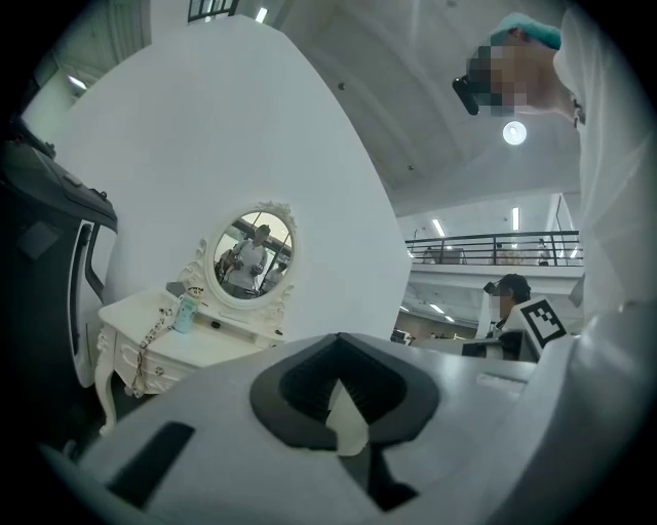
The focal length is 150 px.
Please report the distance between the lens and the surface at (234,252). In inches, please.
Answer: 33.1 inches.
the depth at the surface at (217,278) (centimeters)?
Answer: 77.1 centimeters.
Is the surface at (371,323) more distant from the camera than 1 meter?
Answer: Yes.
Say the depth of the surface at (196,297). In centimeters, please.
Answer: 66.9 centimeters.
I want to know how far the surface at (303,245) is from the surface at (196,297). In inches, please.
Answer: 28.7 inches.
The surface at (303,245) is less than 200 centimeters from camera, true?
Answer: Yes.
